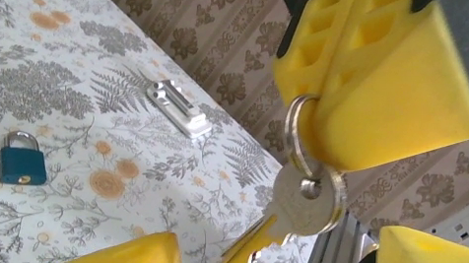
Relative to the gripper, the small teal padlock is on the left.
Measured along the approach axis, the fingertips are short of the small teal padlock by 22.8 cm.
